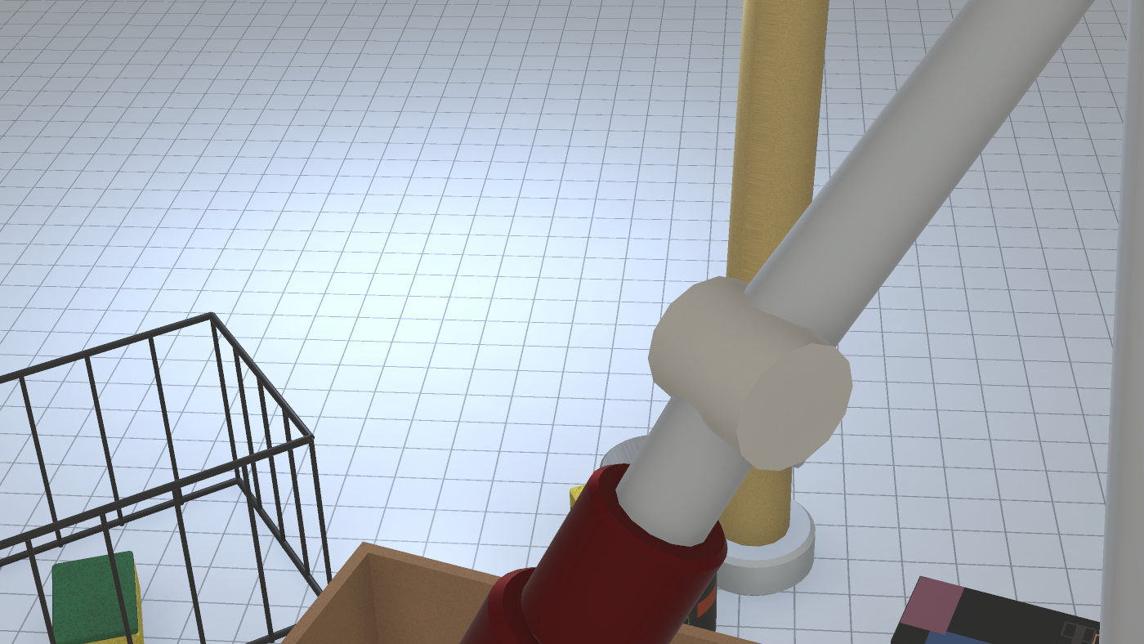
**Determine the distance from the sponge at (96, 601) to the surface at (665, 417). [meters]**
0.77 meters

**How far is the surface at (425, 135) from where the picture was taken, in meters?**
2.05 meters

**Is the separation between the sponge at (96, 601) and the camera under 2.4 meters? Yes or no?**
yes

